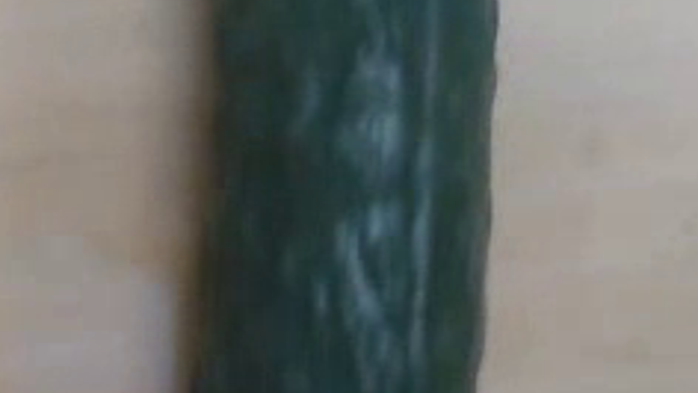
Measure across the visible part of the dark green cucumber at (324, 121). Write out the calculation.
Real span ≈ 3.7 cm
Endpoints: (218, 116), (490, 129)
Span in pixels = √((490 - 218)² + (129 - 116)²) = 272 px
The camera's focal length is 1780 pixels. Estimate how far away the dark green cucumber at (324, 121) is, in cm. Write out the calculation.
Depth = focal length · real span / span in pixels = 1780 · 3.7 / 272 = 24.2 cm
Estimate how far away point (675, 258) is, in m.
0.255
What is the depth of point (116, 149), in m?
0.266
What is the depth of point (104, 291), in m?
0.262
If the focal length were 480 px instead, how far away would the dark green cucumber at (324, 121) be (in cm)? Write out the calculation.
Depth = focal length · real span / span in pixels = 480 · 3.7 / 272 = 6.5 cm
